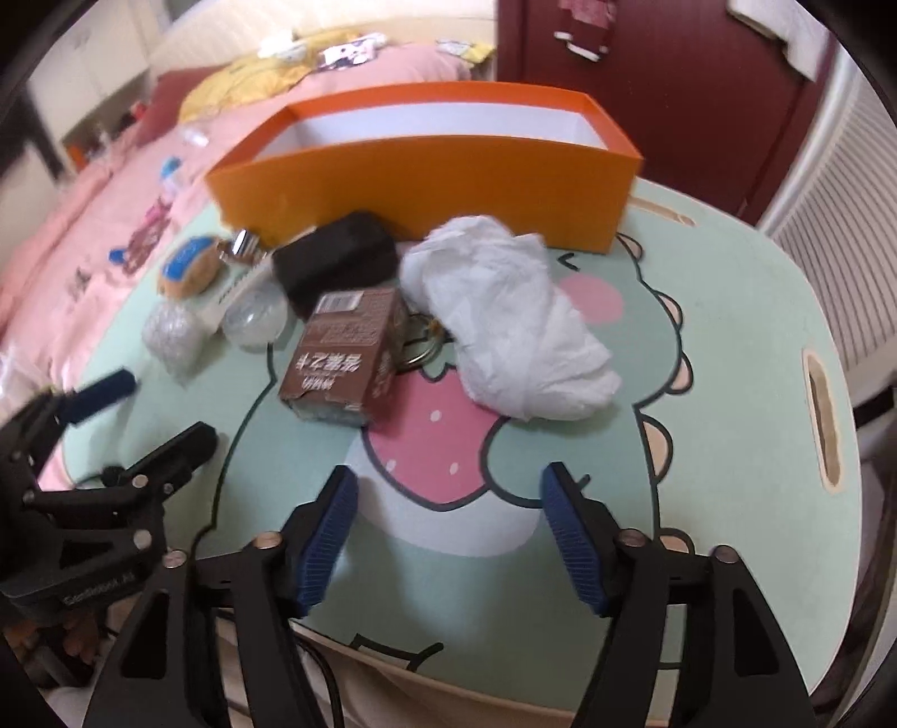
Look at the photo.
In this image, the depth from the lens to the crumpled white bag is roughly 11 cm.
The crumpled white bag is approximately 5 cm in width.
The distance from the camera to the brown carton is 12 cm.
